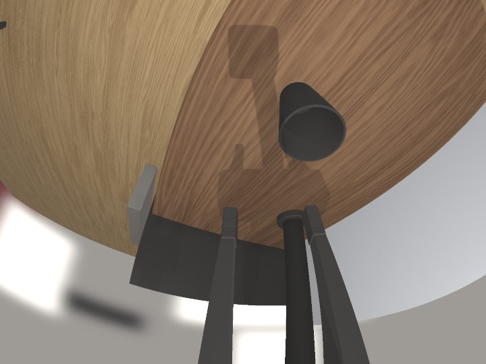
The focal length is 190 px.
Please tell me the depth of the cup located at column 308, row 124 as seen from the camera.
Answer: about 25.8cm
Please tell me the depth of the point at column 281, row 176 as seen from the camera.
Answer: about 39.7cm
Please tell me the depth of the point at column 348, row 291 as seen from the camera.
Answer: about 51.7cm
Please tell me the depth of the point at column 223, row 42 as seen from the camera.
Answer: about 20.0cm
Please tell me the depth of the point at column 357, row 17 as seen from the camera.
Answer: about 14.8cm
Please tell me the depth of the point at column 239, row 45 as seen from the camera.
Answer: about 20.2cm
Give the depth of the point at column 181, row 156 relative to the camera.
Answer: about 36.3cm
